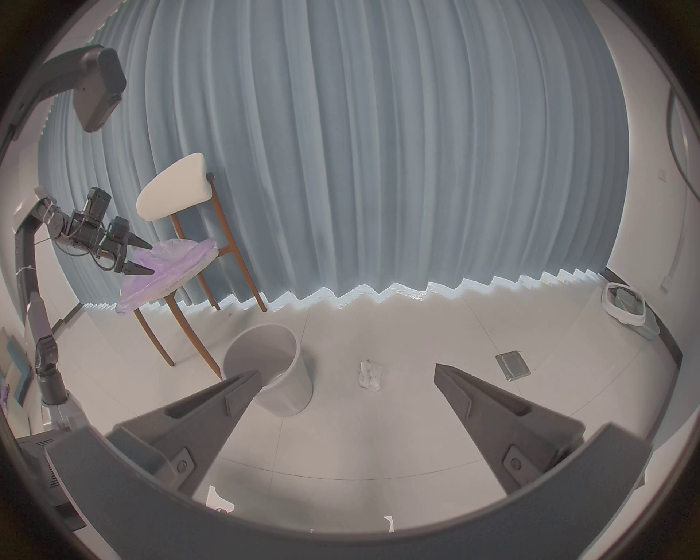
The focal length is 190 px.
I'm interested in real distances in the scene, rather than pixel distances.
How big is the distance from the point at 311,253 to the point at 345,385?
610 millimetres

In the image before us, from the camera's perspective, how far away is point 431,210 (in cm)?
73.2

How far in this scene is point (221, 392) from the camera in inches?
2.44

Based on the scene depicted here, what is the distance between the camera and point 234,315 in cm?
97.2

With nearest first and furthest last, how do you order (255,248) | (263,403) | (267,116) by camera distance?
(263,403) < (267,116) < (255,248)

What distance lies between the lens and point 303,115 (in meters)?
0.571

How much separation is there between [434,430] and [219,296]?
4.010 feet

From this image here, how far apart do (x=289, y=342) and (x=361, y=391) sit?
286 millimetres

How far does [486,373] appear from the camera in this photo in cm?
54.5

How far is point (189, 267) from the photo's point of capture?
0.489 meters

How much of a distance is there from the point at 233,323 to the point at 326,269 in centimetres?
59.2

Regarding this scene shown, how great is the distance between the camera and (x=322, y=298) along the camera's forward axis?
1.035 meters

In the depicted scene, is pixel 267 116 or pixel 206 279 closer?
pixel 267 116

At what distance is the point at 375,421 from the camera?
48.2cm

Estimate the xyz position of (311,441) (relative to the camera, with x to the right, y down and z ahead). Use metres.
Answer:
(-0.110, 0.462, 0.441)

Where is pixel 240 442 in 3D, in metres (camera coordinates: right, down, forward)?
(-0.337, 0.497, 0.425)

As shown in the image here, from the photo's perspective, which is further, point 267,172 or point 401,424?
point 267,172

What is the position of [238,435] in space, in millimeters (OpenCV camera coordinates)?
(-353, 488, 443)

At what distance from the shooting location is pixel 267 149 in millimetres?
603

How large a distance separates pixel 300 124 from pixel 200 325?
1.141 metres

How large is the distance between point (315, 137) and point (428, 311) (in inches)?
34.69

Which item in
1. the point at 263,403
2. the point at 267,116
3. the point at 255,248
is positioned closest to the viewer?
the point at 263,403
